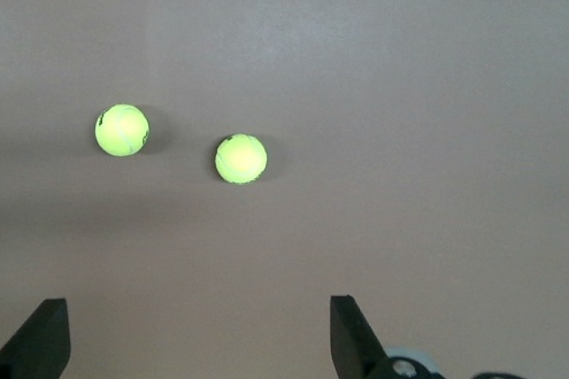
### Is the tennis ball at (123, 129) right of the gripper or left of it?
left

### How much reach is still needed along the approach axis to get level with the tennis ball at (123, 129)?
approximately 15.4 inches

